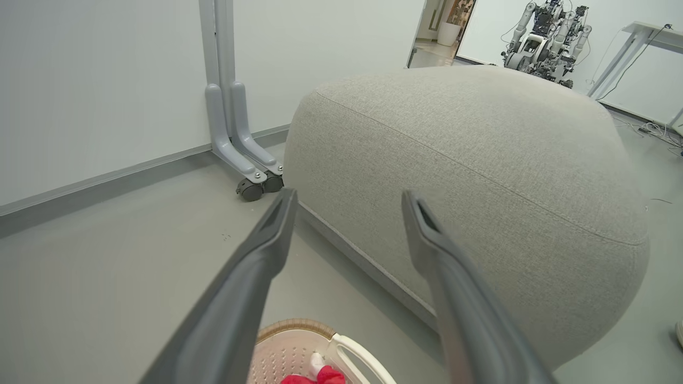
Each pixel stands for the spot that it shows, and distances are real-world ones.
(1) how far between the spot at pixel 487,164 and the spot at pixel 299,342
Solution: ~12.5 in
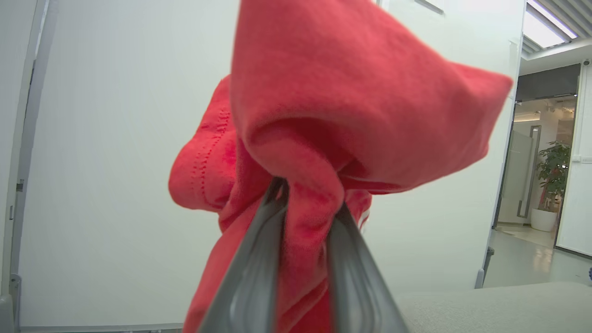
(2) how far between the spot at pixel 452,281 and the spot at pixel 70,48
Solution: ~71.1 in
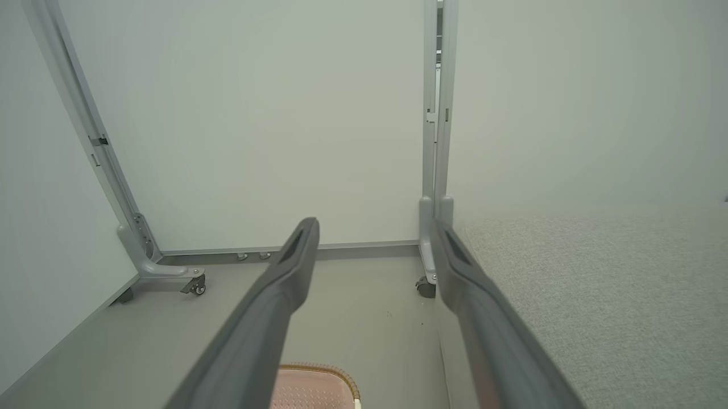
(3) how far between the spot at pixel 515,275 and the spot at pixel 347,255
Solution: ~27.7 in
